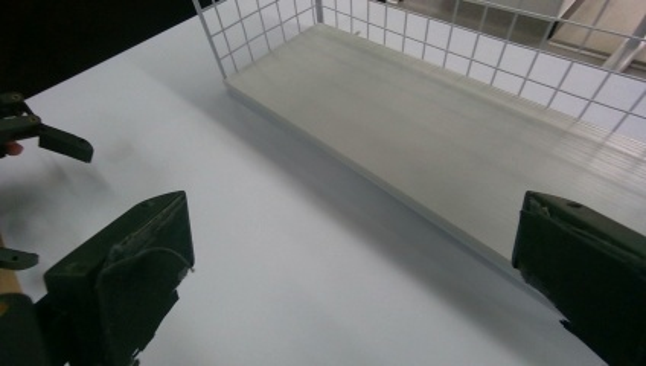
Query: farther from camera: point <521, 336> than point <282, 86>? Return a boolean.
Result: False
